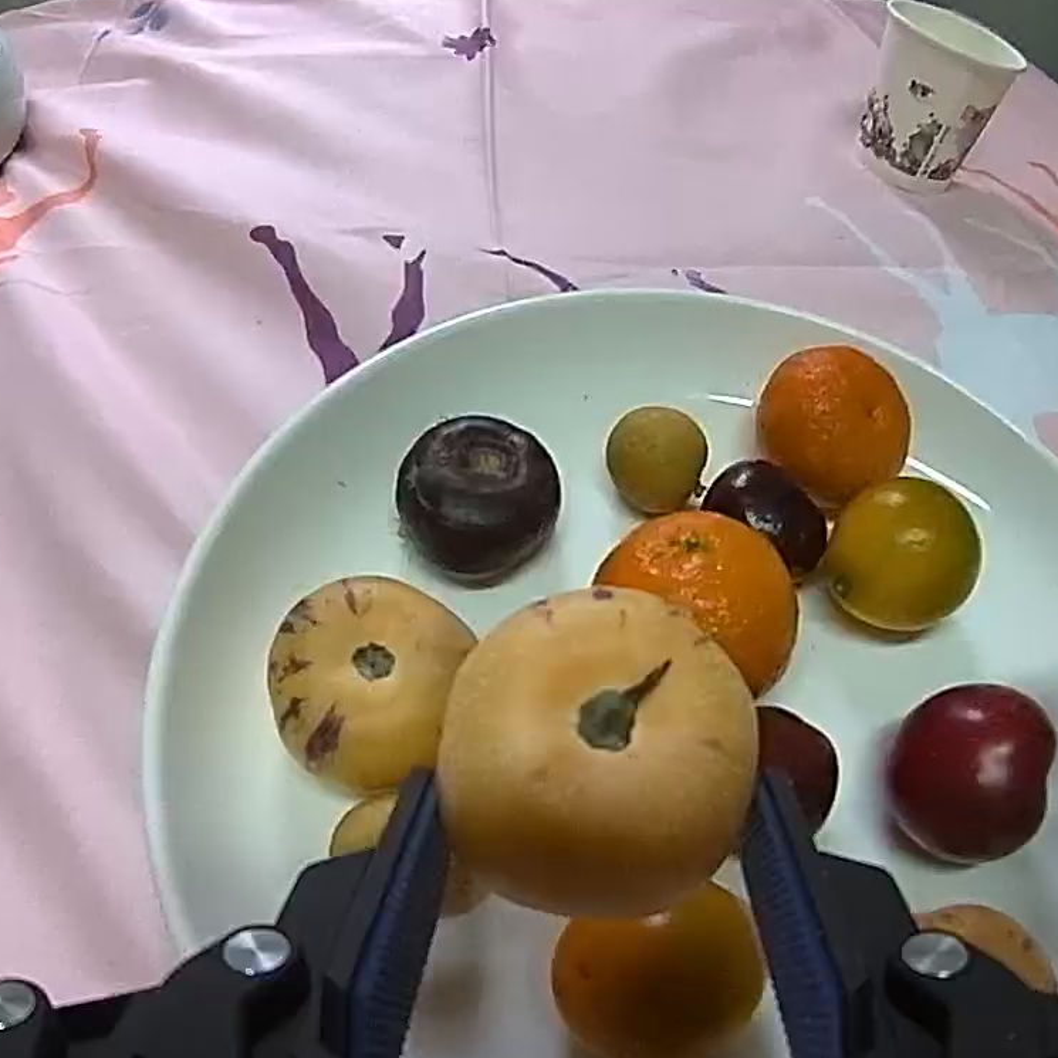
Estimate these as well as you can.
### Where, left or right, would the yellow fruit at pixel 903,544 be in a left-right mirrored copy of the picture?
left

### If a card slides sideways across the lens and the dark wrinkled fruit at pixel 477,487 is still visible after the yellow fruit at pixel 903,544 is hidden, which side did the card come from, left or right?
right

